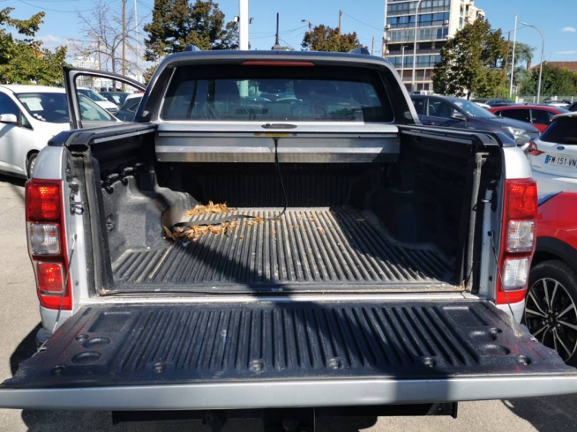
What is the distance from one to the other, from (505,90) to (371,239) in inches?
2393

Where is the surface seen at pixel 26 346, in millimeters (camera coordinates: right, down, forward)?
(-2028, 1012, 3965)

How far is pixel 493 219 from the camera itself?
2.47 metres

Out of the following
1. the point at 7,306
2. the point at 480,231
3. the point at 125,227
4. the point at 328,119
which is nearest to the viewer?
the point at 480,231

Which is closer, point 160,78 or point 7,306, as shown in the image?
point 160,78

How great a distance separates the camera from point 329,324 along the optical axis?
2347 mm

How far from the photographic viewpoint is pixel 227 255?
11.1 feet

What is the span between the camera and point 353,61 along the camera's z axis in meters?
3.65

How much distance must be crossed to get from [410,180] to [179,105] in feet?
6.02

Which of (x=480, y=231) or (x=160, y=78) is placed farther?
(x=160, y=78)

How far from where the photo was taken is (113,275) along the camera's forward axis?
2.79 m

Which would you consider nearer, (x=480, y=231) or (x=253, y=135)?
(x=480, y=231)

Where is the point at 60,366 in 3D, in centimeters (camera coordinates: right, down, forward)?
(-89, 58, 199)

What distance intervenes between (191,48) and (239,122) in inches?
28.2

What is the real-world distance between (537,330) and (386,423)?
1.39m

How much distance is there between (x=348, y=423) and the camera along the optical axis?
306 cm

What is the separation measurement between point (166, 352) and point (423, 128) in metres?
2.18

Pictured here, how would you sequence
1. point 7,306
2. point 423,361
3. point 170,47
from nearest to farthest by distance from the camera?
point 423,361 → point 7,306 → point 170,47

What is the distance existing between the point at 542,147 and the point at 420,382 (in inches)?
260

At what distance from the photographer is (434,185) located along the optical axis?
3.30 metres

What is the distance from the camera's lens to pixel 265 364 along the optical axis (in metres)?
2.03

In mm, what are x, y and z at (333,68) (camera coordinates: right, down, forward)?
(331, -1099, 3795)

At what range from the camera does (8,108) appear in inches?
378
